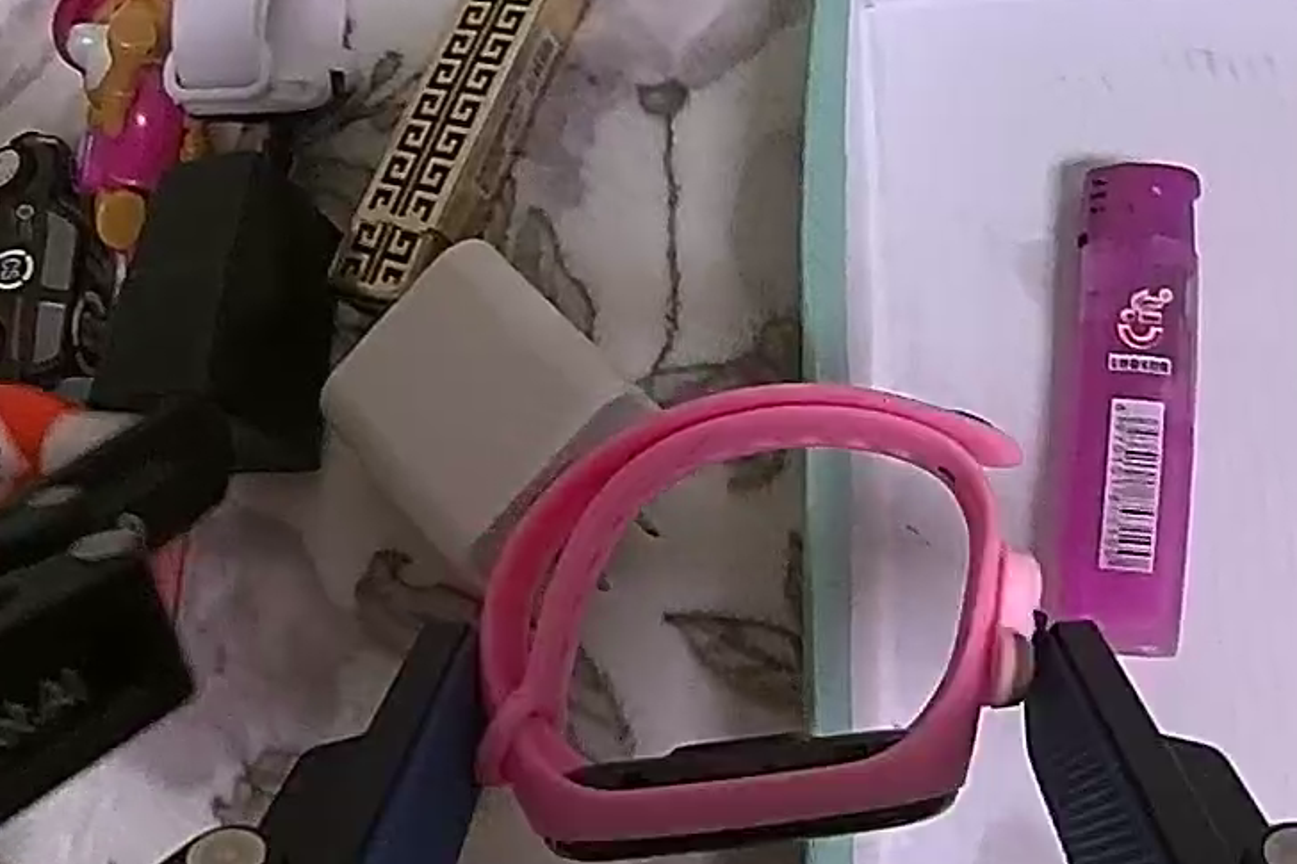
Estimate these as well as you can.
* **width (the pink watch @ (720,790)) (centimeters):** 6.2
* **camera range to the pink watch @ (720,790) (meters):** 0.106
